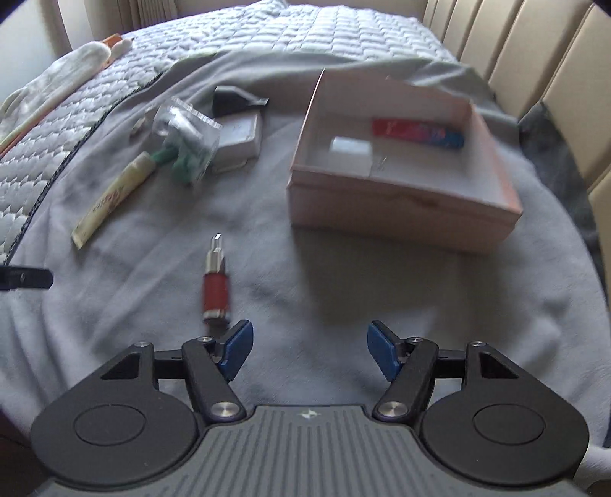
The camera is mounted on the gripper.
1. please estimate depth for pixel (428,164)
I'd estimate 30.1 cm.
2. Locate the red-and-blue tube and estimate the distance from the camera (centimeters). (Use "skip" if it's out of view.)
(418,132), 31.5 cm
3. Looking at this photo, is pixel (493,70) or pixel (122,361) farther from where the picture was taken?
Pixel (493,70).
4. Camera distance of the pink box at (493,180)? (Use "skip" if it's out of view.)
Maybe 23.5 cm.
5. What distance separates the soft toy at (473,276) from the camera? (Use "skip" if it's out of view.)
skip
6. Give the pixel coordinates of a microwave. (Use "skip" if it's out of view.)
skip
7. Find the silver cap. Give the pixel, then the depth in centimeters. (Use "skip" if it's out of view.)
(216,260), 21.9 cm
8. Give a pixel on a white block, and its distance along the optical axis in centimeters. (Use "skip" if it's out of view.)
(350,155), 25.9 cm
